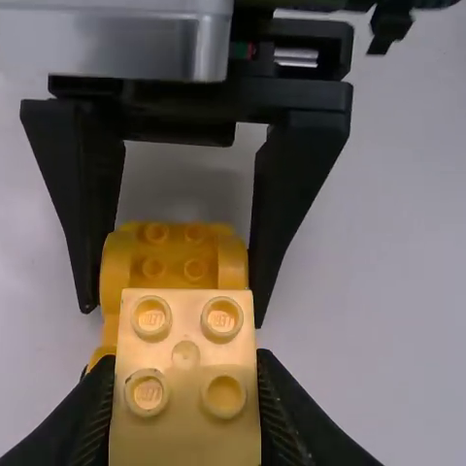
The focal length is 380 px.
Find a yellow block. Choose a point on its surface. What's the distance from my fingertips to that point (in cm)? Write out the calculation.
Where the fingertips would meet: at (186, 374), depth: about 9.5 cm
Yellow block: at (185, 392), depth: about 8.1 cm
Ahead = object depth - fingertip depth = 8.1 - 9.5 = -1.4 cm
Right of the fingertips: about 0.0 cm
Down from the fingertips: about -0.1 cm
Total distance = sqrt(ahead^2 + right^2 + down^2) = sqrt((-1.4)^2 + 0.0^2 + (-0.1)^2) = 1.4 cm
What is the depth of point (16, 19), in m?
0.08
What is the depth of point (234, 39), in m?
0.11
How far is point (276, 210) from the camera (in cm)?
12.4
